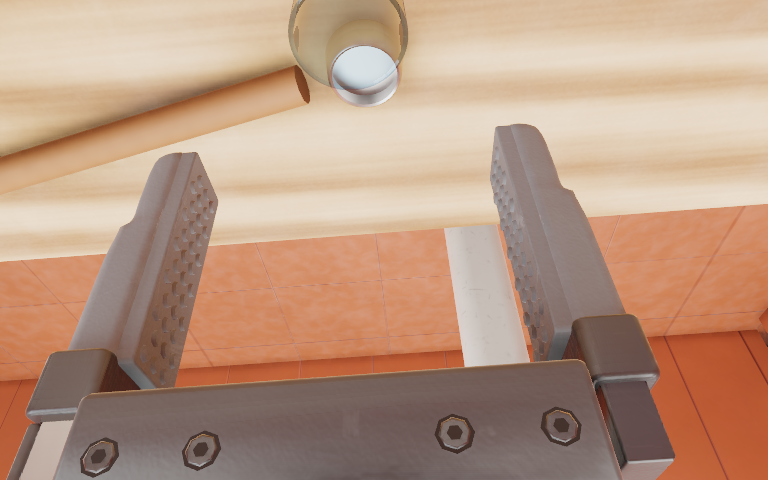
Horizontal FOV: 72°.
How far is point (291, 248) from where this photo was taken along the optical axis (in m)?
1.561

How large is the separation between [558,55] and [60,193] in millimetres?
275

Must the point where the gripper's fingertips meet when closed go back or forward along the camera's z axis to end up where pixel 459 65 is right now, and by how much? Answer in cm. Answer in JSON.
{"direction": "forward", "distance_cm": 11.8}

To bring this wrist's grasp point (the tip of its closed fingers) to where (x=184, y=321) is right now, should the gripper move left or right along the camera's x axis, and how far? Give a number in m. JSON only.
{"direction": "left", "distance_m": 0.032}

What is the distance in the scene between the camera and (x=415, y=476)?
0.062 metres

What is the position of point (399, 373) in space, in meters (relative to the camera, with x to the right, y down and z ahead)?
(0.002, 0.018, 0.071)

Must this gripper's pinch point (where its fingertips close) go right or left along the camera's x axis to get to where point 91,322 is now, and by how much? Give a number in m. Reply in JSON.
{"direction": "left", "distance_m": 0.043}

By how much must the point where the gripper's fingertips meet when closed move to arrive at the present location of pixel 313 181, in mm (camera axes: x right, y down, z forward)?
(-31, -15, 169)

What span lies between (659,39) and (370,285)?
1501mm

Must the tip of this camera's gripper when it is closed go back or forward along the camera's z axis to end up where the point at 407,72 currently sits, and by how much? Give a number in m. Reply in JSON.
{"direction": "forward", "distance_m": 0.120}

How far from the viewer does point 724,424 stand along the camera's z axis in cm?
178.7

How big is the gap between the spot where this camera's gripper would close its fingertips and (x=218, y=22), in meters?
0.139

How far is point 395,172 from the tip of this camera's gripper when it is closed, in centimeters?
16.8

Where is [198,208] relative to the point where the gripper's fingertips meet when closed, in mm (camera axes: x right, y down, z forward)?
(-34, 11, -7)

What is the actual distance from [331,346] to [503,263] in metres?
1.250

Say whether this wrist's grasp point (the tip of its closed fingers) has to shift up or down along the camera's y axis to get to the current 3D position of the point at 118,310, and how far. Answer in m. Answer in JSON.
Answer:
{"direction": "down", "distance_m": 0.031}

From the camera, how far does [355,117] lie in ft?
0.874

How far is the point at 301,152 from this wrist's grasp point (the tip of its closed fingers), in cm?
16.0

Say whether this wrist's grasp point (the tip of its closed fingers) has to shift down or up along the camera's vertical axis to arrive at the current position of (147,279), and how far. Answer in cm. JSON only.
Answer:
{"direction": "down", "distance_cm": 2.6}

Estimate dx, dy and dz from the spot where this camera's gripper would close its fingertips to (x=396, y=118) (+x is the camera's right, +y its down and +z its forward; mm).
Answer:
(15, -43, 139)
